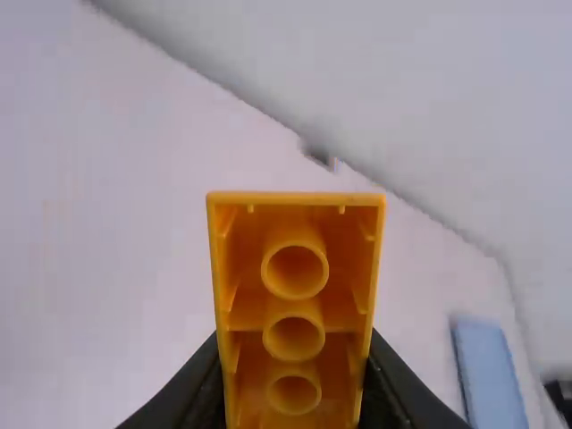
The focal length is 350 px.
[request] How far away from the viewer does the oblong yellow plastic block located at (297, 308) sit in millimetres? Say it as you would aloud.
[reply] Seventy-two millimetres
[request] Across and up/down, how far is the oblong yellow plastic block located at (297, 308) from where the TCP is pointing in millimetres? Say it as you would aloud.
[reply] Right by zero millimetres; up by twenty-four millimetres
